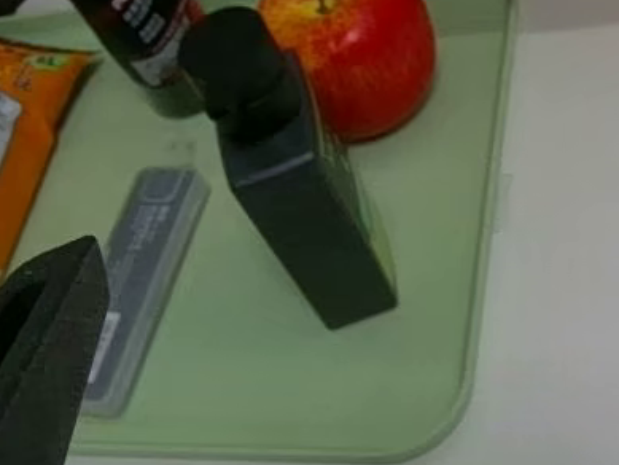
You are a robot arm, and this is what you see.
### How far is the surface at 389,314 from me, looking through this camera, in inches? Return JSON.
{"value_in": 16.9}

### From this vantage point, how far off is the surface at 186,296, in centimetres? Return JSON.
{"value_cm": 47.3}

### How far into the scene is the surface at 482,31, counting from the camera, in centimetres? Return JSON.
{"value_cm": 50.0}

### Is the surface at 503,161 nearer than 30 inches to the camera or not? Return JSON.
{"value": true}

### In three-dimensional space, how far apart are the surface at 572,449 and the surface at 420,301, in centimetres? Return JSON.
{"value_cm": 9.2}

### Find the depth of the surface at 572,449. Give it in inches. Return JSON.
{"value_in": 14.5}

